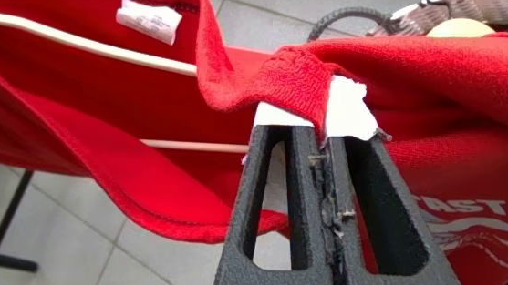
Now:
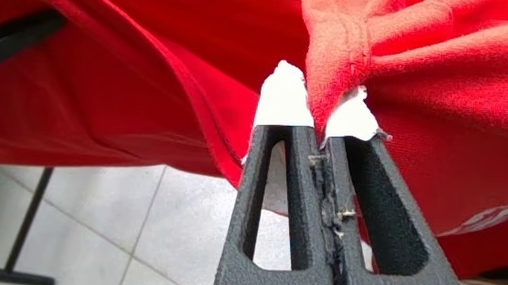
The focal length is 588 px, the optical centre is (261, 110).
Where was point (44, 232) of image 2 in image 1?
[29, 217]
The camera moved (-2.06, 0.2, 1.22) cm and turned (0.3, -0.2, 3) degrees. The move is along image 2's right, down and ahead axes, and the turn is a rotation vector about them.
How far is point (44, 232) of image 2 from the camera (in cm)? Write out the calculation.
Same point in image 1: (29, 217)
Lens distortion: small
With the camera's turn undone = (29, 217) rotated by (-0.3, 0.2, -3) degrees = (37, 232)
Disparity in x = 37 - 44 = -7 px, too small to triangulate
Depth by eye ~ 149.9 cm
